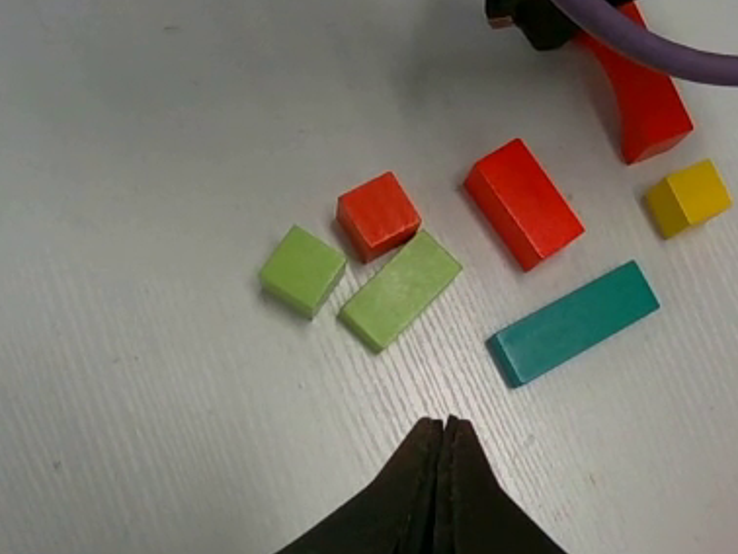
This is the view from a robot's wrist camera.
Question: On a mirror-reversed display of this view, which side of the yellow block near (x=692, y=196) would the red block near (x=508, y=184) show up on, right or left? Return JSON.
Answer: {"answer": "right"}

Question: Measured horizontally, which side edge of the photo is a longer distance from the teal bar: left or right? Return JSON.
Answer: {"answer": "left"}

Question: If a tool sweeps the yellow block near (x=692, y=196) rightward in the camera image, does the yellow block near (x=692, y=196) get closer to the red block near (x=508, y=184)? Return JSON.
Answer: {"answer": "no"}

